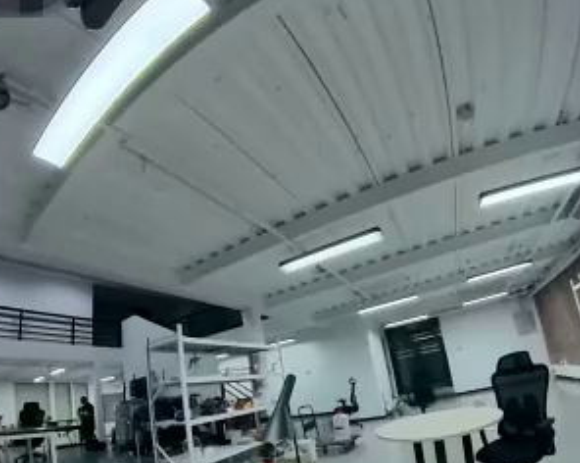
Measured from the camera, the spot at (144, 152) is 1.91 m away.
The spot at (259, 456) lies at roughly 2.86 m from the camera.
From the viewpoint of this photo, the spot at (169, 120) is 1.76 m away.
